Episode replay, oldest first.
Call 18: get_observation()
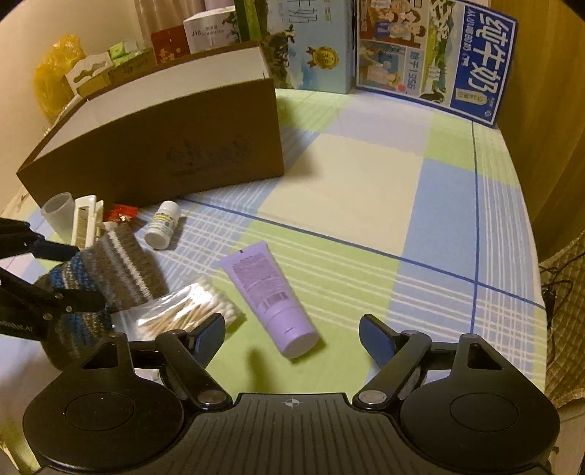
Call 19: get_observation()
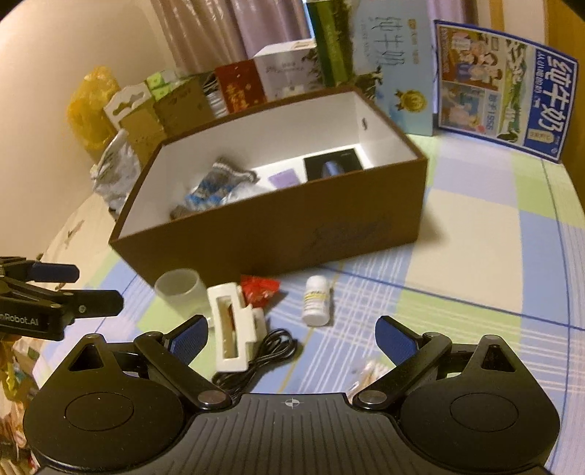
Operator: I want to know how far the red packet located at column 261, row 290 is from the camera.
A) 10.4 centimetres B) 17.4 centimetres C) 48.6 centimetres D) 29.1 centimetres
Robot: D
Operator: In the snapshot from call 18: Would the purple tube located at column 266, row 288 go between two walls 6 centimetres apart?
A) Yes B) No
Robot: A
